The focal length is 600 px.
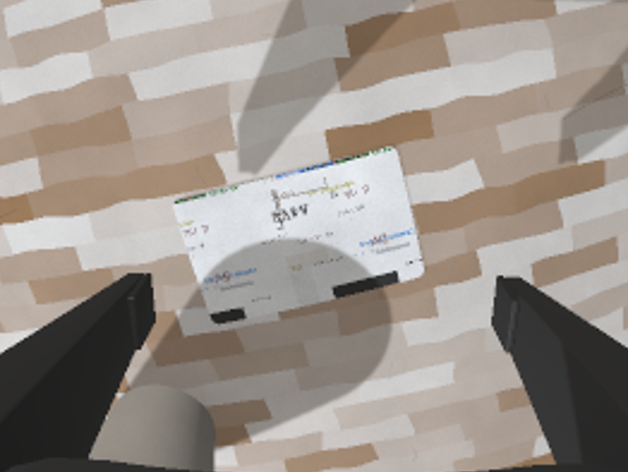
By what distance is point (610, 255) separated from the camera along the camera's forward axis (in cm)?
23.5

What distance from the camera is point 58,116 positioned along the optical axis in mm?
211

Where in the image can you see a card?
[300, 236]

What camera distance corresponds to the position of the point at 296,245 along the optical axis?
229 mm

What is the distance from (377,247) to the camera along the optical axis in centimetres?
23.0

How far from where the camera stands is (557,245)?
0.763 ft

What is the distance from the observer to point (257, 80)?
20.7 centimetres

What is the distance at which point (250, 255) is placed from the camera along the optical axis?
0.230 m
